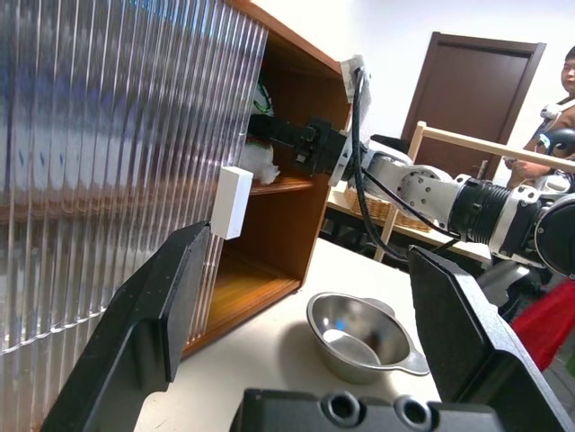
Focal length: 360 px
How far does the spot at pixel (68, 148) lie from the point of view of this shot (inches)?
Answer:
roughly 7.2 in
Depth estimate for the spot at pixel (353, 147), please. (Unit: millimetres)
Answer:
roughly 365 mm
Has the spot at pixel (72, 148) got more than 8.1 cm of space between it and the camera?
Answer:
yep
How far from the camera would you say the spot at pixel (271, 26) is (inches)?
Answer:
roughly 10.9 in
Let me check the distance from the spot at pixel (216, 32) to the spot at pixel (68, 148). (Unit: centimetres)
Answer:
roughly 12.7 cm
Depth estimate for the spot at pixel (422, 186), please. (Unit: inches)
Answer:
roughly 14.4 in
